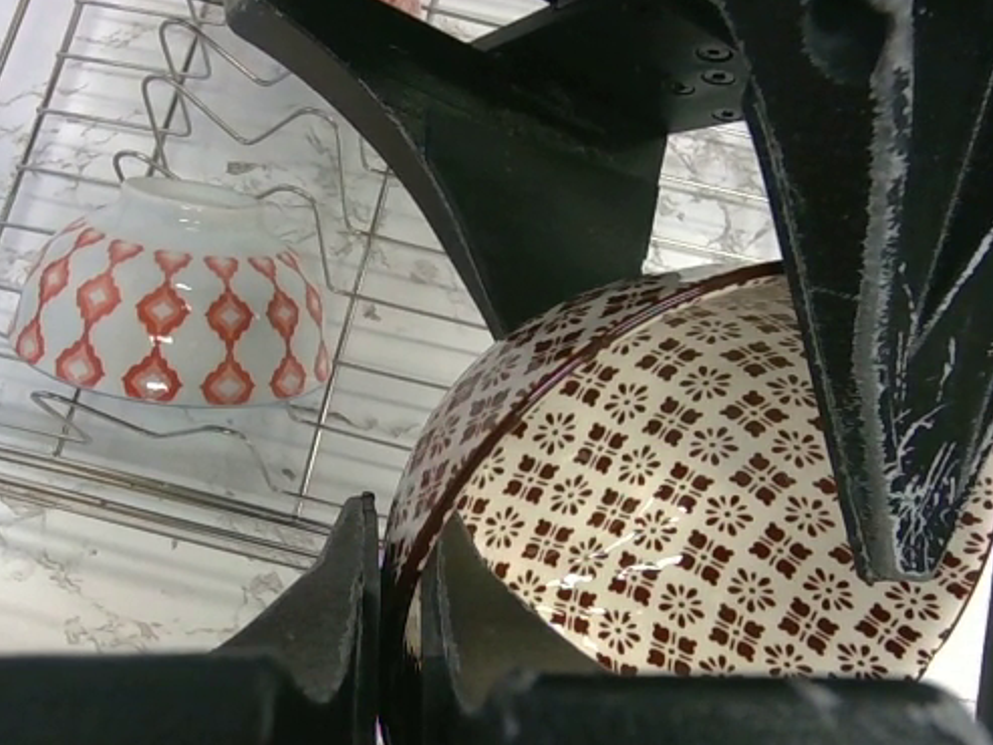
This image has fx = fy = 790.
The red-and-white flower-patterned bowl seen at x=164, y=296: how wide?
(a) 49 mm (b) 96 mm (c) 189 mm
b

